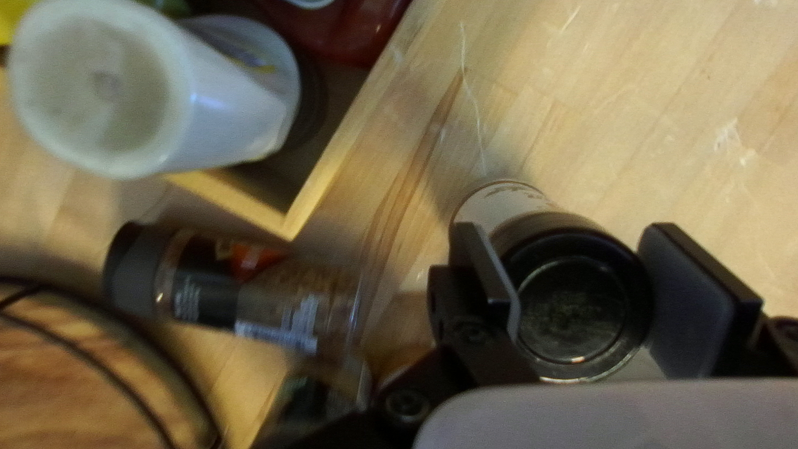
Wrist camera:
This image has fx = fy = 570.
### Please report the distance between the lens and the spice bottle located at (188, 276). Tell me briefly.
From the viewpoint of this photo, the spice bottle located at (188, 276) is 24.5 centimeters away.

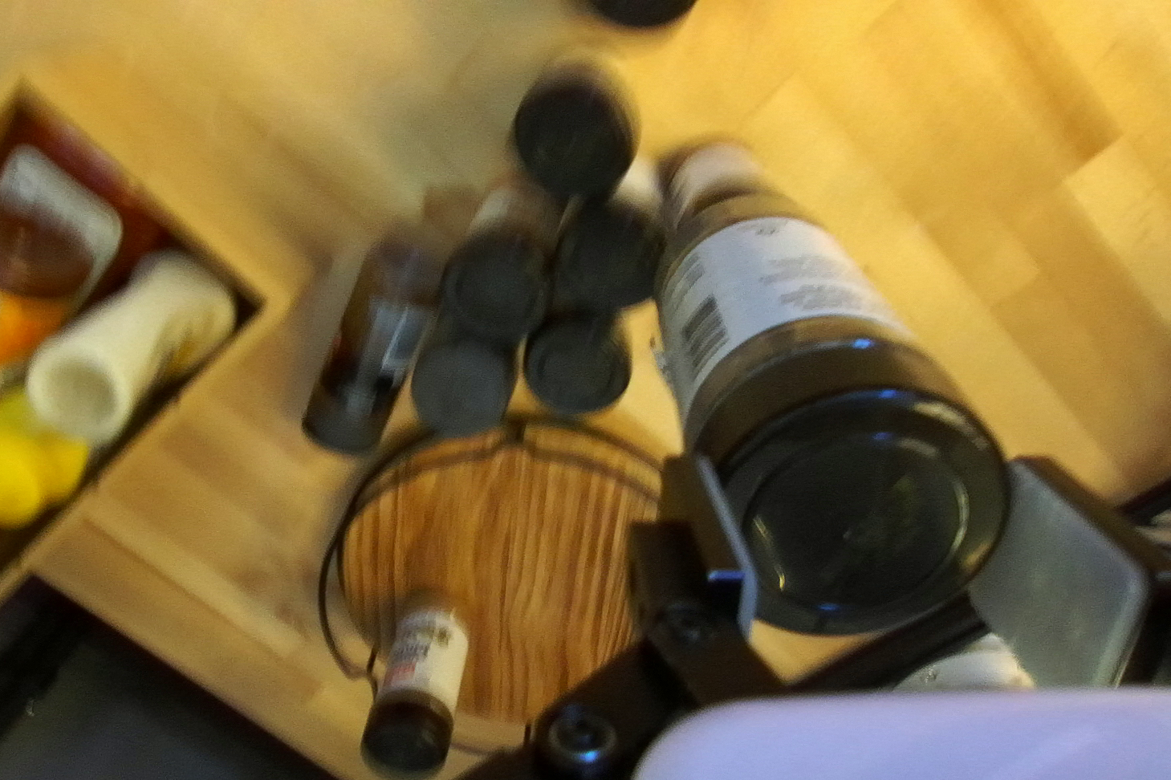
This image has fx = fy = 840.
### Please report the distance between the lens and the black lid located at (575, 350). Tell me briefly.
From the viewpoint of this photo, the black lid located at (575, 350) is 33.7 centimeters away.

